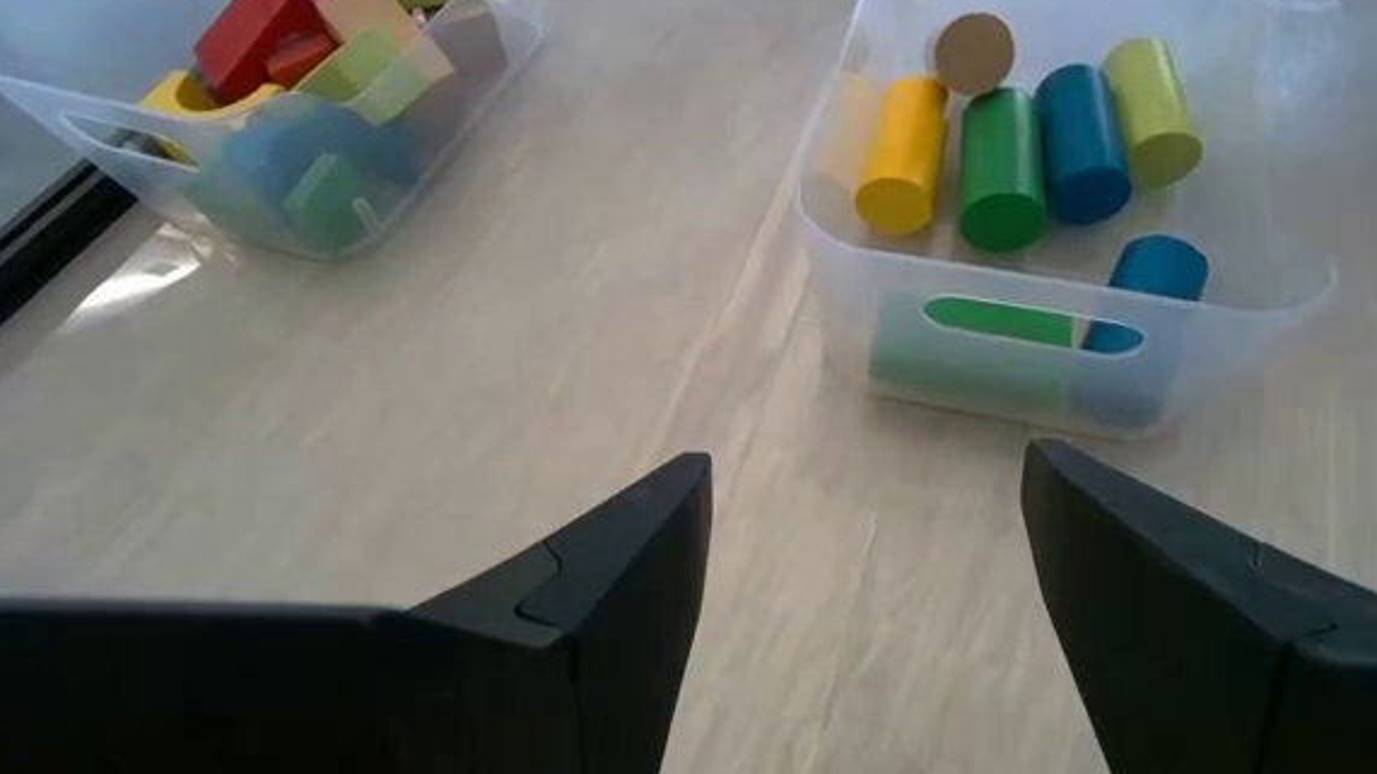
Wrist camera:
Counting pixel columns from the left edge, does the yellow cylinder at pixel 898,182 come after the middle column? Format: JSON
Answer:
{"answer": "yes"}
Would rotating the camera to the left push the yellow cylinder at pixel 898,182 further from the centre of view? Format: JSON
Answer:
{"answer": "yes"}
